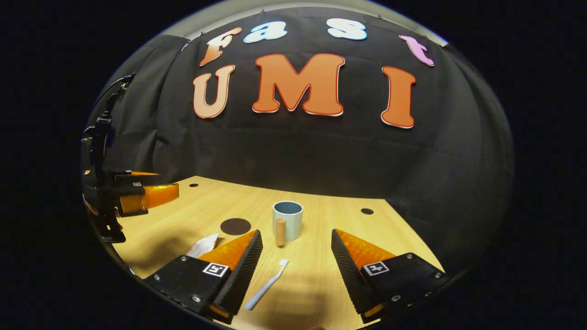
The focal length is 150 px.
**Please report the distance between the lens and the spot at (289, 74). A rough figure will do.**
It's about 18 in away.

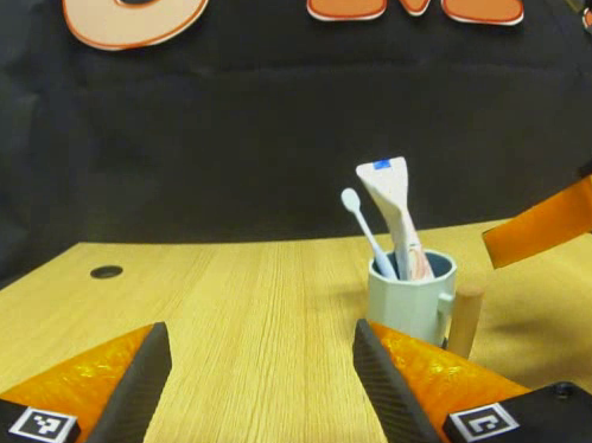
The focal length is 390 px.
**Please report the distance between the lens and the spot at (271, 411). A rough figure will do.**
It's about 11 in away.

